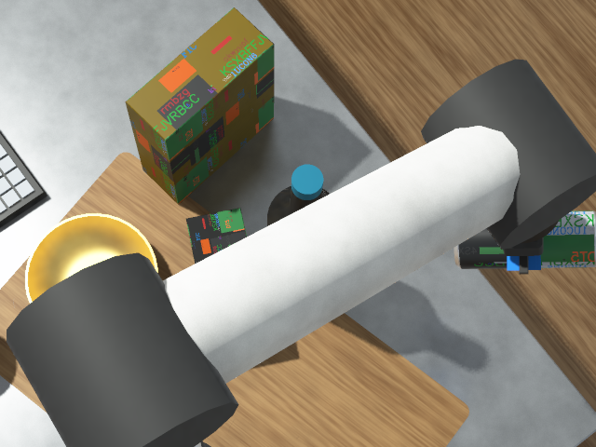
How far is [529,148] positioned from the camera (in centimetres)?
95.9

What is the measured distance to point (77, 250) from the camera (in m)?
1.493

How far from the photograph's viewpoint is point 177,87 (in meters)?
1.349

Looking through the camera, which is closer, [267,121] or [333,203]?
[333,203]

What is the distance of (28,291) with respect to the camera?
1447 mm

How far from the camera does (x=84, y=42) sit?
62.37 inches

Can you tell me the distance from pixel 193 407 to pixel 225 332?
6.6 cm

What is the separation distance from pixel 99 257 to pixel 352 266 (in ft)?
2.256

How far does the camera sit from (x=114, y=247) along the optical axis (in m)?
1.494

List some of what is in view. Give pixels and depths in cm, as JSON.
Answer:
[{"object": "box", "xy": [204, 105], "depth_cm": 134.3}]

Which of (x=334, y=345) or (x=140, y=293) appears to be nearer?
(x=140, y=293)

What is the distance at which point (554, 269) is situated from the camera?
236.2 centimetres

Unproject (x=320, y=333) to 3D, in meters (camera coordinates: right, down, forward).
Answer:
(0.026, 0.126, 1.474)

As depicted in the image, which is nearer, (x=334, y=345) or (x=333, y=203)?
(x=333, y=203)

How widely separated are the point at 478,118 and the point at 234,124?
0.530 meters

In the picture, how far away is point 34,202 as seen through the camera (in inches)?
59.45

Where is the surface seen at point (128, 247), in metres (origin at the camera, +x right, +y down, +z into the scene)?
(-0.195, 0.027, 1.488)

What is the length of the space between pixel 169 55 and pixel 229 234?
0.899 ft
